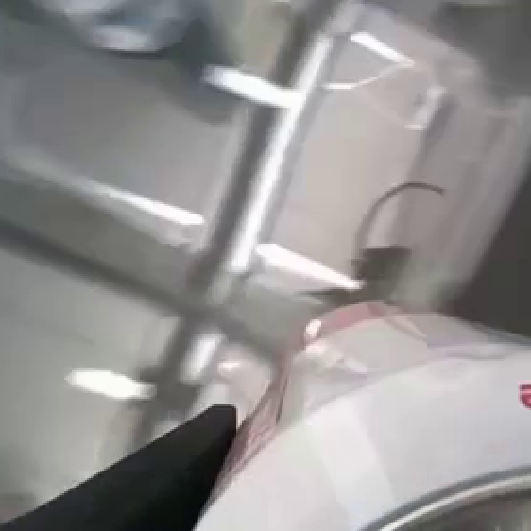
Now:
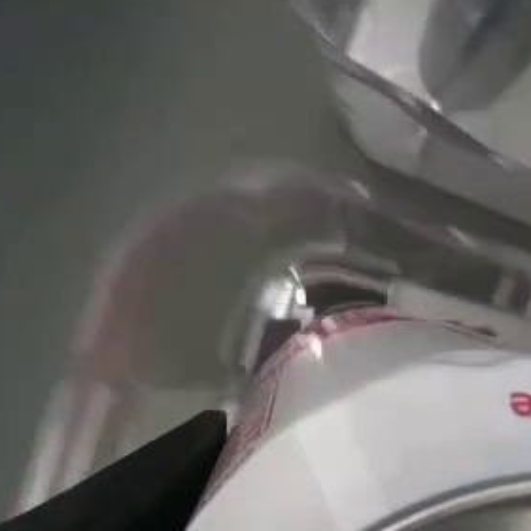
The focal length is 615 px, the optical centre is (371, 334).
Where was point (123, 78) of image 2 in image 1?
out of view
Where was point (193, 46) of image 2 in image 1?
out of view
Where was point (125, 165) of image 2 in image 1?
out of view
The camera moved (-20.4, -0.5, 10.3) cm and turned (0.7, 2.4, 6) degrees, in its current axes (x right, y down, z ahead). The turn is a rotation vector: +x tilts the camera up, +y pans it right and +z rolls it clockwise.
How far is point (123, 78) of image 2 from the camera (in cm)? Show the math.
In image 1: out of view, so can't triangulate
Depth by eye ≈ 18.7 cm
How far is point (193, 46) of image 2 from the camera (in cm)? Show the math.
In image 1: out of view, so can't triangulate
Depth by eye ≈ 18.7 cm
